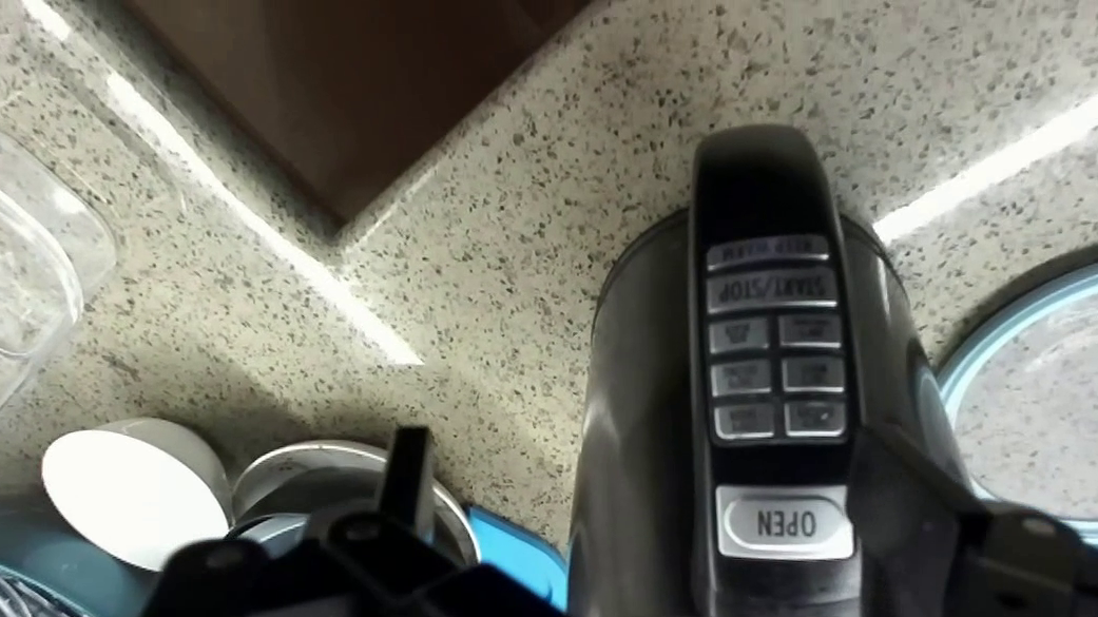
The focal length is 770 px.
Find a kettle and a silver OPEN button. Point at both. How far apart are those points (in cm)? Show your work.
Kettle: at (634, 422), depth: about 28.5 cm
Silver OPEN button: at (787, 523), depth: about 17.9 cm
Difference across the image: about 2.5 cm
Depth difference = 28.5 - 17.9 = 10.6 cm
Distance = sqrt(difference across the image^2 + depth difference^2) = sqrt(2.5^2 + 10.6^2) = 10.9 cm
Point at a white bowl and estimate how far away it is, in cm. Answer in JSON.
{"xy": [135, 493], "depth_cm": 49.7}
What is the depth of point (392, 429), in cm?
50.0
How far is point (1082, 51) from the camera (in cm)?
30.6
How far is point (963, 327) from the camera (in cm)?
38.3
